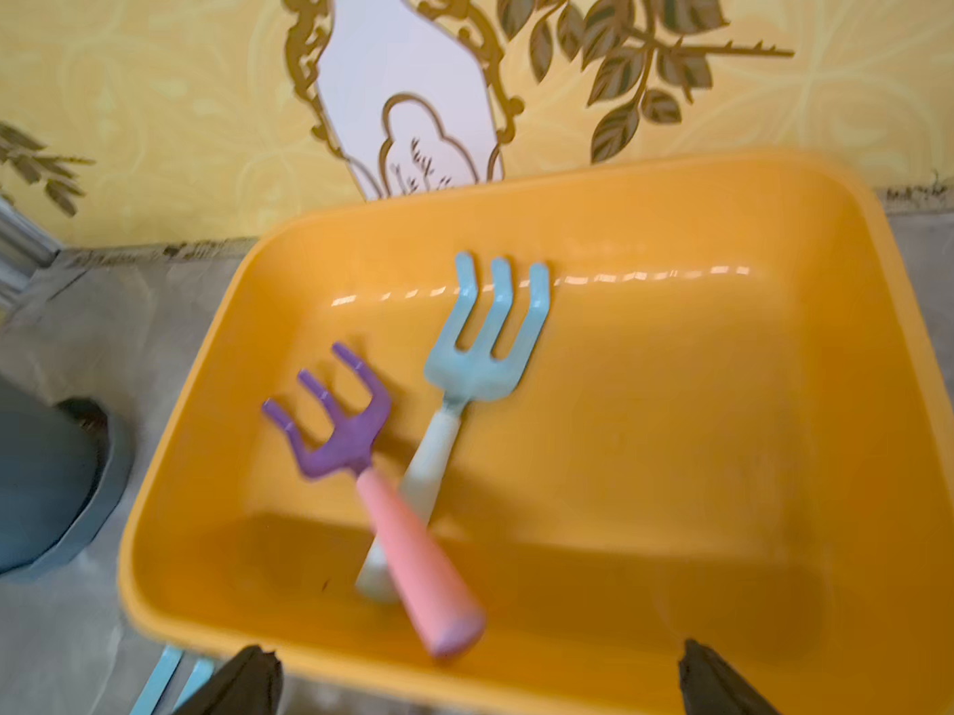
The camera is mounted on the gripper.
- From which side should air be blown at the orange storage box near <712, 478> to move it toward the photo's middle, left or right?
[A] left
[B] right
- B
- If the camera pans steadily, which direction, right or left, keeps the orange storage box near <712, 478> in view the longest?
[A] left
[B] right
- B
